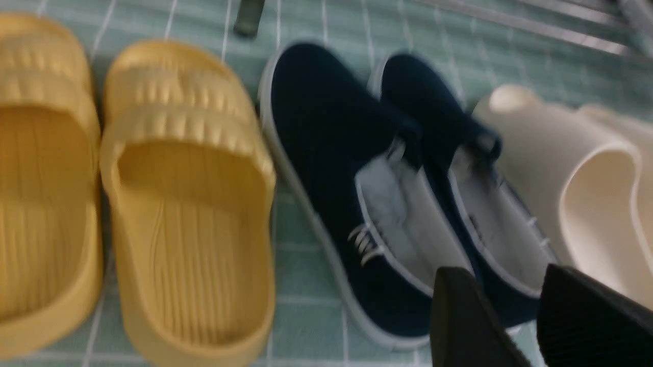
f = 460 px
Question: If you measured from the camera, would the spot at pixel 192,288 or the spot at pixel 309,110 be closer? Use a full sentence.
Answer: In this photo, of the spot at pixel 192,288 and the spot at pixel 309,110, the one closer to the camera is the spot at pixel 192,288.

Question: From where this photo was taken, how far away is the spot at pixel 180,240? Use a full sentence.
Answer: The image puts the spot at pixel 180,240 at a depth of 27.8 centimetres.

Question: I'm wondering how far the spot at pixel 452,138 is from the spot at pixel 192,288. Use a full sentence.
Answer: Taking depth into account, the spot at pixel 192,288 and the spot at pixel 452,138 are 19.1 centimetres apart.

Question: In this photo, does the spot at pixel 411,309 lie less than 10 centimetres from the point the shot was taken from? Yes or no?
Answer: No.

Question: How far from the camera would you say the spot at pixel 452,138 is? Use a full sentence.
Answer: Relative to the camera, the spot at pixel 452,138 sits at a depth of 31.2 centimetres.

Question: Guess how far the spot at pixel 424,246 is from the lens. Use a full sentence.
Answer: The camera sees the spot at pixel 424,246 at a depth of 29.8 centimetres.

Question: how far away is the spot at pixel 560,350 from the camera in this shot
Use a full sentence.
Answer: The camera depth at the spot at pixel 560,350 is 10.6 centimetres.

